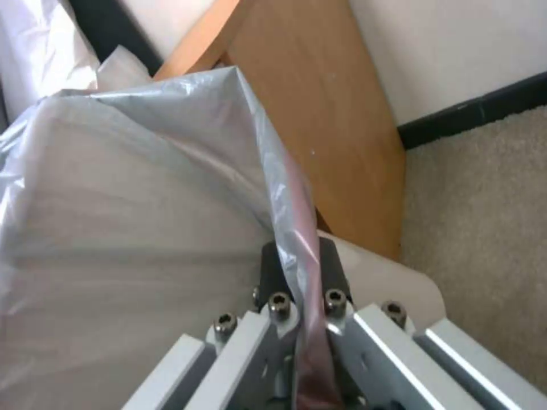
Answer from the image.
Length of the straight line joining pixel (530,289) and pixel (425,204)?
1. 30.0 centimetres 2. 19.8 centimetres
2
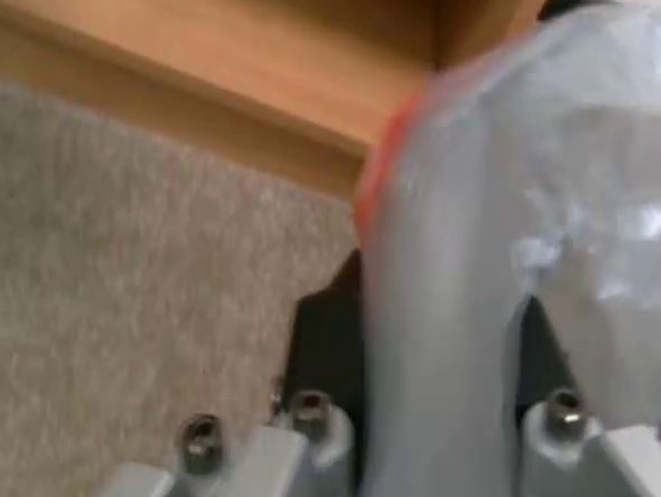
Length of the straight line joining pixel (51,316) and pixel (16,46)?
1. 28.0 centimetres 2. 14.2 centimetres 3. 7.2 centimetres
2
